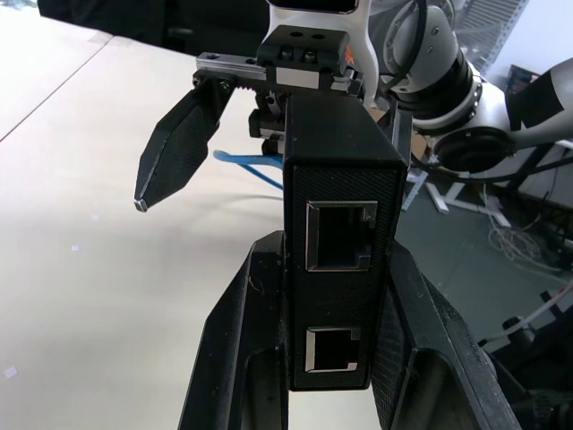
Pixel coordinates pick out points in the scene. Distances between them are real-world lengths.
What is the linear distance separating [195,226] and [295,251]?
227 millimetres

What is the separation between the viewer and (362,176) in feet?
0.207

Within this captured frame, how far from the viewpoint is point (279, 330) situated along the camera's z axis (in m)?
0.061

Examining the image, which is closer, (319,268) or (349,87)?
(319,268)

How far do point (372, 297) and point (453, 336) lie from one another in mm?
17

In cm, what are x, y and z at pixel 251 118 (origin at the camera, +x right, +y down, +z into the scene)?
(-1.7, -4.9, 17.6)

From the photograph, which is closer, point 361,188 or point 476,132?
point 361,188

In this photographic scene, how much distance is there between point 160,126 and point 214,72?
0.040 m

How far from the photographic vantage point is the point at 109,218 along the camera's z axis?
27.0cm

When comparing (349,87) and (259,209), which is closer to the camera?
(349,87)

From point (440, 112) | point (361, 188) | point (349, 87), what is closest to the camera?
point (361, 188)

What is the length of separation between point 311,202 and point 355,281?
0.019m

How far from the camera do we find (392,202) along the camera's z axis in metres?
0.066

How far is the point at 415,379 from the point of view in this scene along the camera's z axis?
6.1 centimetres

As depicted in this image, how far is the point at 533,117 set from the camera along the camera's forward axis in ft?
0.937

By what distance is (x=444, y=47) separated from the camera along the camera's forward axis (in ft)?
0.762

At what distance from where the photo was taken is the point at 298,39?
143 millimetres

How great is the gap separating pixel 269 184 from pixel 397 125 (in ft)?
0.702

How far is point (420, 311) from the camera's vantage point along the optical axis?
6.4 cm

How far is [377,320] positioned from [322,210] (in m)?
0.028

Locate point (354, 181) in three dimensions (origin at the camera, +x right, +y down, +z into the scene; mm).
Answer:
(12, -6, 64)

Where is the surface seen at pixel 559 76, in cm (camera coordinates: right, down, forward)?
(22.0, -11.3, 28.0)

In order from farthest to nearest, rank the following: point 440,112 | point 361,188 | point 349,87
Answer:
point 440,112, point 349,87, point 361,188
